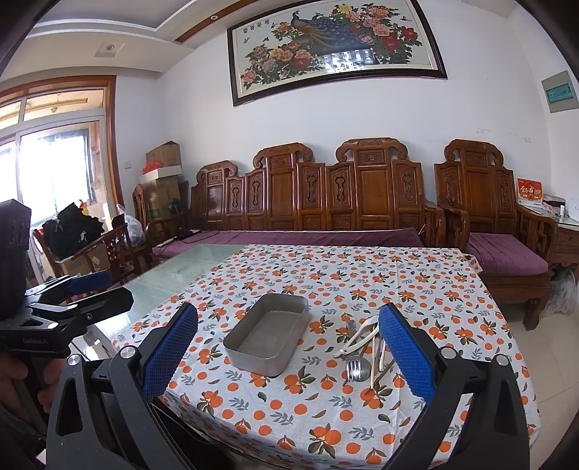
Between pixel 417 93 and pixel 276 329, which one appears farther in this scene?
pixel 417 93

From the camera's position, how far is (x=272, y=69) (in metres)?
1.457

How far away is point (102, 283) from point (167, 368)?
0.185 metres

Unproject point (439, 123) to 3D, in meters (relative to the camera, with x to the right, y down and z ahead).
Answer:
(1.080, -0.866, 1.145)

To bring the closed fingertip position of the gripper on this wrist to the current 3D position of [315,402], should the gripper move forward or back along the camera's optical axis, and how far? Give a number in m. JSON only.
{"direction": "forward", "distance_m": 0.165}

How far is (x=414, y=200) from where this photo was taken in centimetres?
132.3

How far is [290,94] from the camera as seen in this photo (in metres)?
1.513

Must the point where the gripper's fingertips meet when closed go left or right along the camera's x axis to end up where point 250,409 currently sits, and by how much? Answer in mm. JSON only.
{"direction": "left", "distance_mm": 64}

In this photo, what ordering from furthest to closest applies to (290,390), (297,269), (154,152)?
(154,152) → (297,269) → (290,390)

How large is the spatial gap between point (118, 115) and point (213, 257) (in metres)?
2.240

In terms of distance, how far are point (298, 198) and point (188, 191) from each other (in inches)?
52.70

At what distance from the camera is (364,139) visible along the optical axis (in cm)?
140.0

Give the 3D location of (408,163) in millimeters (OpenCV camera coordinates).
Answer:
(826, -554, 1309)

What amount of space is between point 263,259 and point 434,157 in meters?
1.370

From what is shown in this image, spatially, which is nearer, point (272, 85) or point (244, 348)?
point (244, 348)

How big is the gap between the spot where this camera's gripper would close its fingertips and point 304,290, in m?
0.531

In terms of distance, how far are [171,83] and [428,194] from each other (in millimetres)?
2989

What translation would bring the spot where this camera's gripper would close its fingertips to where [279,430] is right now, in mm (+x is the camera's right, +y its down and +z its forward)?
(-15, 245, 120)

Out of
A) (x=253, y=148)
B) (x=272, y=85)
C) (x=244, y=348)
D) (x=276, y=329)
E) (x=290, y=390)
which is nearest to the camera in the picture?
(x=290, y=390)

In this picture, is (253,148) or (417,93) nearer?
(417,93)

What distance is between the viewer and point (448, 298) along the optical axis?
0.475 meters

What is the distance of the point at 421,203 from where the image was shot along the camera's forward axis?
1.286 metres

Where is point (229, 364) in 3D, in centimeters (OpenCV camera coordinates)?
(-12.1, 24.5, 39.6)

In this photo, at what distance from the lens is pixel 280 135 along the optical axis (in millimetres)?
1674

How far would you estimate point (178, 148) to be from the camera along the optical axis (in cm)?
214.6

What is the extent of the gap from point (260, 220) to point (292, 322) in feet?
4.600

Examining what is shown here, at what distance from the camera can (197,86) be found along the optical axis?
1806 millimetres
